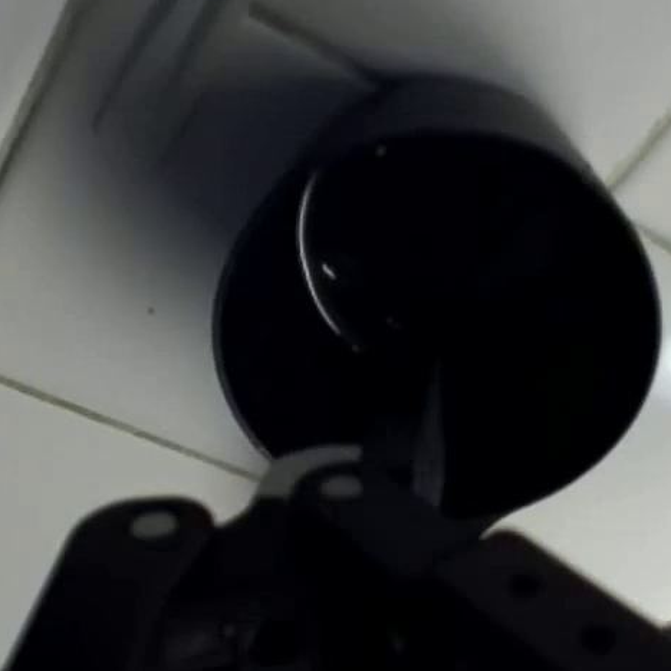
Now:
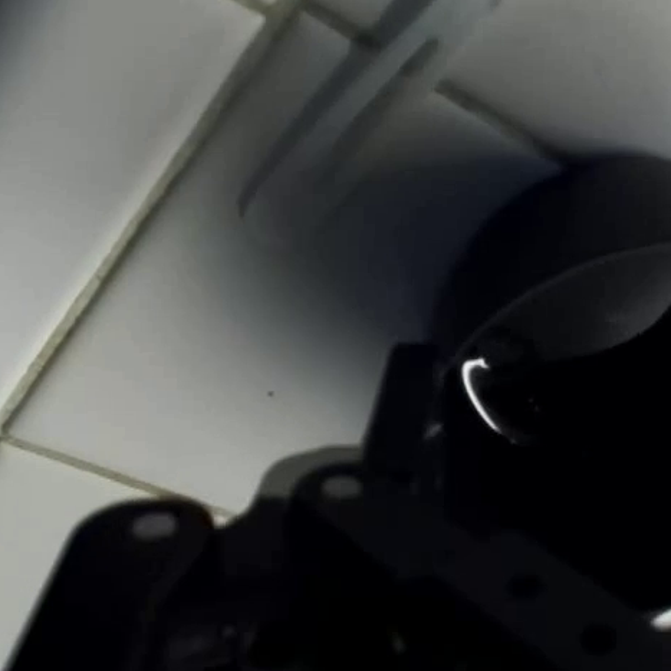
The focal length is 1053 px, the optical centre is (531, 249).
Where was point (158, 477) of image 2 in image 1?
[61, 391]
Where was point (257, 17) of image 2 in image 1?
out of view
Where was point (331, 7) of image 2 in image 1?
out of view
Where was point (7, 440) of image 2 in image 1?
out of view
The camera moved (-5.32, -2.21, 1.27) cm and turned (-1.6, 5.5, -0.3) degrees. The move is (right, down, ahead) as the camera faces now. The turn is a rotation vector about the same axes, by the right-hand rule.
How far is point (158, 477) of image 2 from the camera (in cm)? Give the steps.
Match in image 1: (61, 391)
Lens distortion: small
Without the rotation = (61, 391) rotated by (1.6, -5.5, 0.3) degrees = (-65, 365)
Shift in x = -65 - 158 = -223 px
Pixels from centre = -65 - 531 = -596 px
Depth = (focal length · move right - pixels from centre · move ahead) / shift = (1053 · (-5.32) - (-596) · 1.27) / (-223) = (-5601.96 - (-756.92)) / (-223) = -4845.04 / (-223) = 21.7 cm
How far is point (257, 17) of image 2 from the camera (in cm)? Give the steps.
Match in image 1: out of view, so can't triangulate
Depth ≈ 16.1 cm
